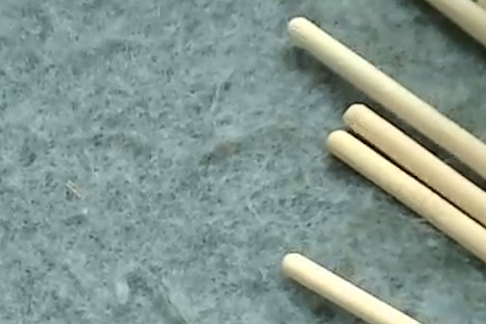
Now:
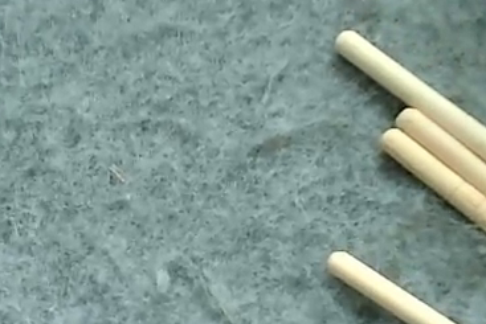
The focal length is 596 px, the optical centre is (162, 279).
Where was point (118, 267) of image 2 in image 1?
[79, 282]
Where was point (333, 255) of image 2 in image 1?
[286, 257]
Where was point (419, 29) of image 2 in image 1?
[358, 31]
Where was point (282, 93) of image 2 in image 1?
[230, 100]
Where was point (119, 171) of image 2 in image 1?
[75, 186]
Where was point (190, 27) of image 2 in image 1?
[136, 41]
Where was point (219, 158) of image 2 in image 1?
[172, 168]
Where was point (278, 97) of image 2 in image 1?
[226, 104]
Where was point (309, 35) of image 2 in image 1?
[253, 42]
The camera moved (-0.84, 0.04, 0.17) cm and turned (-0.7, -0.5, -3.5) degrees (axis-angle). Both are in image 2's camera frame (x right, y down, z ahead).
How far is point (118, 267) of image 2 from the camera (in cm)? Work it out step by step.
Same point in image 1: (79, 282)
Lens distortion: small
Without the rotation = (79, 282) rotated by (0.7, 0.5, 3.5) degrees = (84, 270)
Disparity in x = 84 − 118 = -34 px
Pixels from centre = 84 − 162 = -78 px
Depth = (focal length × move right − pixels from centre × move ahead) ÷ disparity = (596 × (-0.84) − (-78) × 0.17) ÷ (-34) = (-500.64 − (-13.26)) ÷ (-34) = -487.38 ÷ (-34) = 14.3 cm
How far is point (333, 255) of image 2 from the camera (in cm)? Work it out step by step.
Same point in image 1: (286, 257)
Lens distortion: small
Without the rotation = (286, 257) rotated by (0.7, 0.5, 3.5) degrees = (293, 257)
Disparity in x = 293 − 333 = -40 px
Pixels from centre = 293 − 162 = 131 px
Depth = (focal length × move right − pixels from centre × move ahead) ÷ disparity = (596 × (-0.84) − 131 × 0.17) ÷ (-40) = (-500.64 − 22.27) ÷ (-40) = -522.91 ÷ (-40) = 13.1 cm
